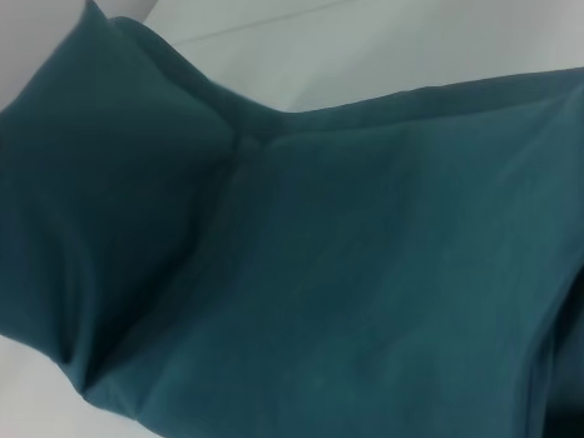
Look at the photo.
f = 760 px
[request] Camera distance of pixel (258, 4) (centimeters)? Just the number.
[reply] 73.6
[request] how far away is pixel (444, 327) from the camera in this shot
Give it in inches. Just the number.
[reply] 13.1
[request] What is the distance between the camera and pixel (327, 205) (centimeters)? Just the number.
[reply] 44.0
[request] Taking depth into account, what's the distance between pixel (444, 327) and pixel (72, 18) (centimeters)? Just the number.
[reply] 75.1
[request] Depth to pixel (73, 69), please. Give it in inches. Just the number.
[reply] 18.0
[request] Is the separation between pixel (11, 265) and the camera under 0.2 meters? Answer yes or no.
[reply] no
